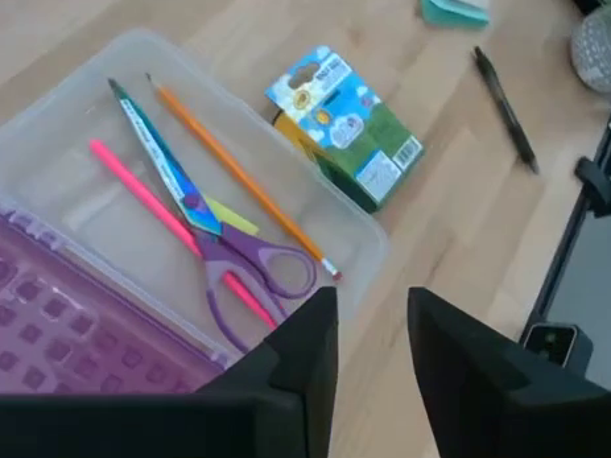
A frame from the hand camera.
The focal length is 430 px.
How far is the point at <548, 131> from me, looking through this camera in cm?
44
Please report the distance between the lens and the pink pencil seen at <148, 197>. In cm, please.
27
the depth at the orange pencil seen at <240, 177> in cm?
30
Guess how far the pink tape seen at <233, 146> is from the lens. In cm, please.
Not visible
